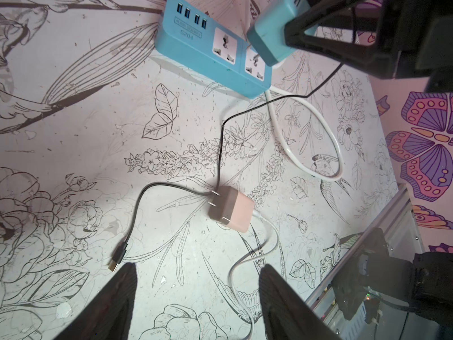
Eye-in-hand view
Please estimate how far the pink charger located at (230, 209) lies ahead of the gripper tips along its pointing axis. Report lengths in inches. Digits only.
4
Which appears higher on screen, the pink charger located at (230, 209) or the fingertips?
the pink charger located at (230, 209)
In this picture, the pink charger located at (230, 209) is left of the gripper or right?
right
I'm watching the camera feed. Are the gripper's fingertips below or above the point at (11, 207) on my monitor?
below
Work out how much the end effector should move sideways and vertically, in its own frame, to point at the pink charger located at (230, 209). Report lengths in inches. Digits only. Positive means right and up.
1, -2
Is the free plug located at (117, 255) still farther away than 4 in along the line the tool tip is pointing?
no
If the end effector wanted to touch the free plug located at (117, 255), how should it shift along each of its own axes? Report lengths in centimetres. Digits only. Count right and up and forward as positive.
-8, -6, 6
